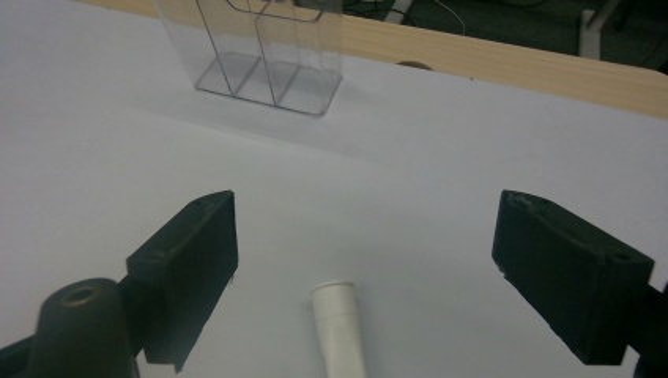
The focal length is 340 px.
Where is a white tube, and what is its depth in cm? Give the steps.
Position in the image: (333, 295)
Edges: (318, 334), (359, 328)
Size in the image = √((359 - 318)² + (334 - 328)²) = 41 px
Real size ≈ 2.3 cm
Distance from the camera = focal length · real size / size in the image = 340 · 2.3 / 41 = 19.1 cm
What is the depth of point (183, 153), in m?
0.27
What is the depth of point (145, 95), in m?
0.31
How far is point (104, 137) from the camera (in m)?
0.29
